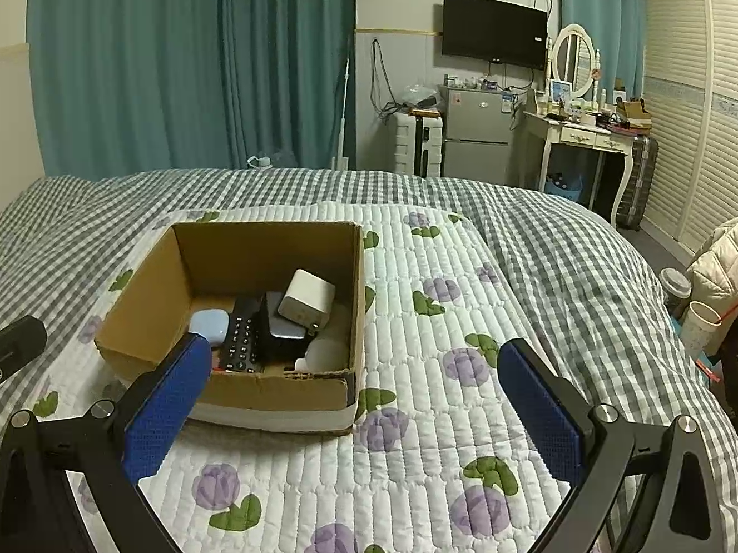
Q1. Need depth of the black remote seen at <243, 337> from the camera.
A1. 34 cm

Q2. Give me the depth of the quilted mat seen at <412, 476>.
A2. 23 cm

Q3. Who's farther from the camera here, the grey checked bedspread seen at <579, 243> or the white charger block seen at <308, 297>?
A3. The grey checked bedspread

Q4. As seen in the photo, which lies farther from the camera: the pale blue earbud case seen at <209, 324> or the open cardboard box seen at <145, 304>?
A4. The pale blue earbud case

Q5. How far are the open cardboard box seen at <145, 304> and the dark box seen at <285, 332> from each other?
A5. 15 cm

